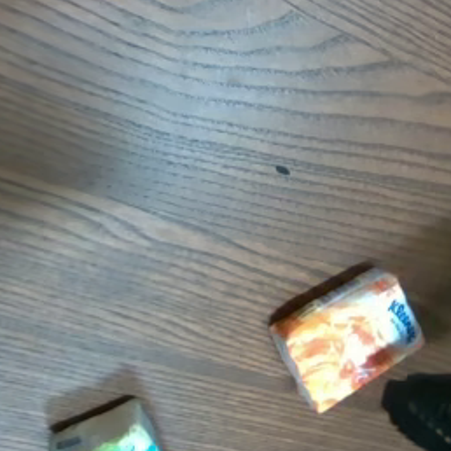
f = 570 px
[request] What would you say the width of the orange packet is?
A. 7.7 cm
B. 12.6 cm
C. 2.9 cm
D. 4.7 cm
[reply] A. 7.7 cm
